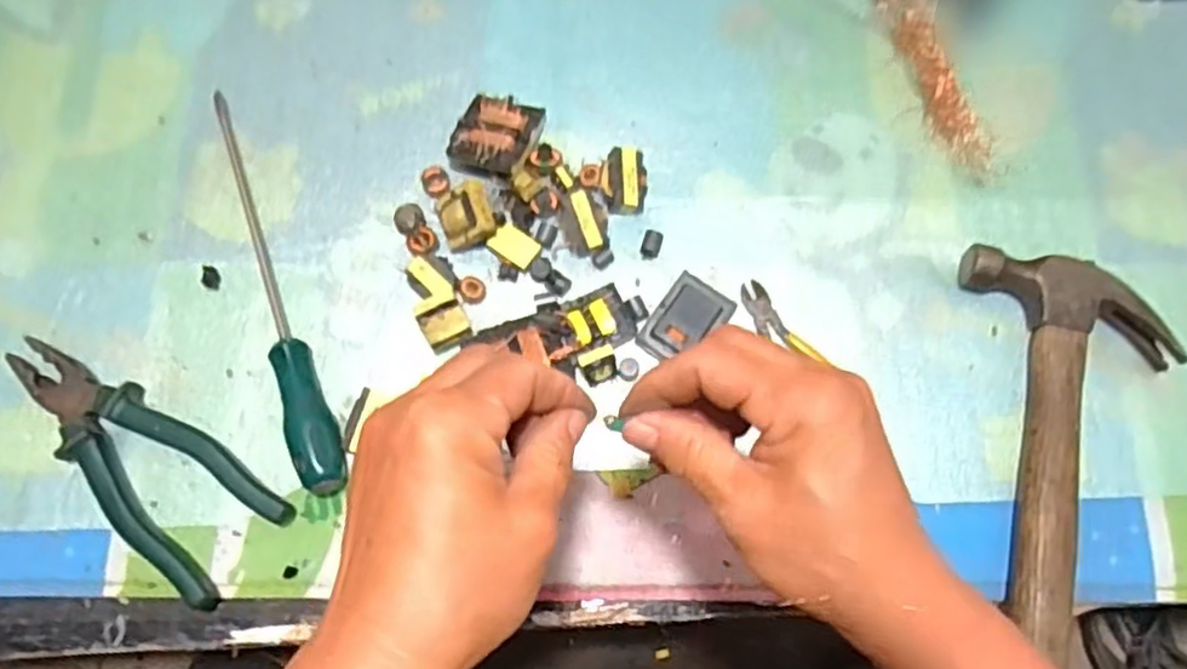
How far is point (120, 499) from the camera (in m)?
0.464
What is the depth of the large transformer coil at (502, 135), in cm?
53.0
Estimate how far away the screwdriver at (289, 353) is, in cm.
50.4
